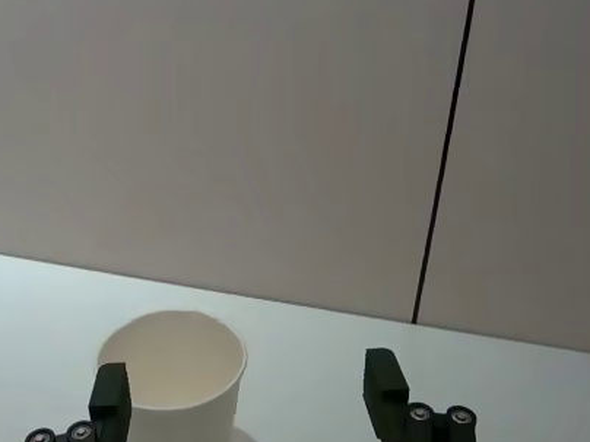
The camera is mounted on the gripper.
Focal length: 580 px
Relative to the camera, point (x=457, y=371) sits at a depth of 52 centimeters.
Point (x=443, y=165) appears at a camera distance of 49 centimeters.
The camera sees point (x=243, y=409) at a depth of 45 centimeters.
